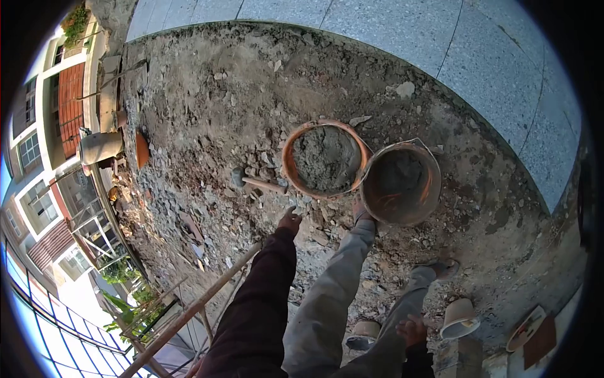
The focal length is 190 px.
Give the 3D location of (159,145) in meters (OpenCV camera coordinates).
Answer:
(-1.152, -0.485, 1.268)

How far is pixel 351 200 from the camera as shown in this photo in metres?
0.732

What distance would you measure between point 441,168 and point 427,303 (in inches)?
29.67

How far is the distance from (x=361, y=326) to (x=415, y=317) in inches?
29.32

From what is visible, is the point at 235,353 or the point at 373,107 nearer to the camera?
the point at 235,353

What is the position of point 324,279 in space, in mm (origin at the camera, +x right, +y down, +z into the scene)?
(78, 216, 519)

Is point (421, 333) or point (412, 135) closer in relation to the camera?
point (421, 333)

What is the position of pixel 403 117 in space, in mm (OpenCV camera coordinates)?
(348, -280, 521)

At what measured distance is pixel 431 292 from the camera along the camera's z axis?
0.735 metres

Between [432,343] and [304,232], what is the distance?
133.1 cm

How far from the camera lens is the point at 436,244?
2.103 feet

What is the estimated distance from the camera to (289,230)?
521 millimetres

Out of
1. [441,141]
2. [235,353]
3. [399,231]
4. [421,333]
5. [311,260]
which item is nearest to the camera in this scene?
[235,353]

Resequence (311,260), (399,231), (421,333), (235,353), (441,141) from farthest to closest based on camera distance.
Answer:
(311,260), (399,231), (441,141), (421,333), (235,353)

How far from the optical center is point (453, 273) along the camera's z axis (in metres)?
0.621

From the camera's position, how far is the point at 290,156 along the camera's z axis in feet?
2.011

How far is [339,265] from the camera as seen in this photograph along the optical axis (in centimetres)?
54.8

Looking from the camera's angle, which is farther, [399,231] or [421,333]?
[399,231]

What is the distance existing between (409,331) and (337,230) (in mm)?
517

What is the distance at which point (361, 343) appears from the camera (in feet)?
3.247

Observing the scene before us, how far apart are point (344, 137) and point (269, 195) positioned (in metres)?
0.509

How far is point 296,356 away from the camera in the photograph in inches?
13.79

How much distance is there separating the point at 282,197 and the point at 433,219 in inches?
25.96
